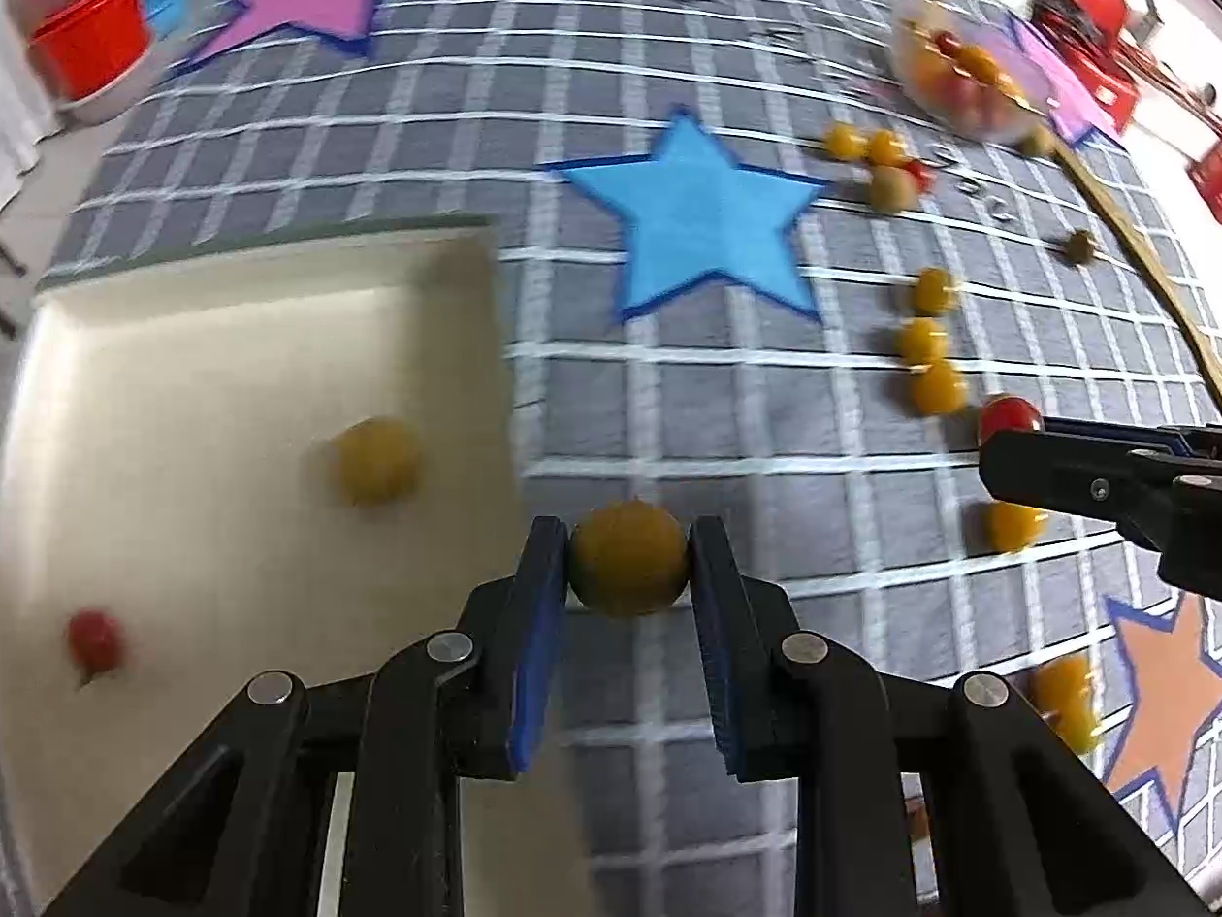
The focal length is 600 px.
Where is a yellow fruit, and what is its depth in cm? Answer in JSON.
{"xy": [629, 546], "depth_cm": 11.3}
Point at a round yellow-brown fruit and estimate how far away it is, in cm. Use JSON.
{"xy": [376, 459], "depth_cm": 16.3}
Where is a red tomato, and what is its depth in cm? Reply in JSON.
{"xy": [1001, 410], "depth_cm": 14.4}
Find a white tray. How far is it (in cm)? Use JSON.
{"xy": [161, 489], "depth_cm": 16.4}
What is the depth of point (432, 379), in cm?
19.9
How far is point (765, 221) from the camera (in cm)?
25.5
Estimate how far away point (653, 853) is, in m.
0.140
